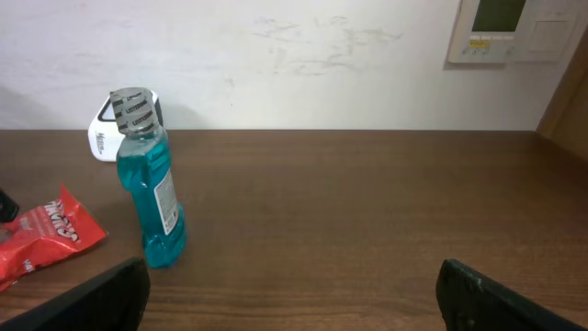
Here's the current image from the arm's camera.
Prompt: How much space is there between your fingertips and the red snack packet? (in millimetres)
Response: 329mm

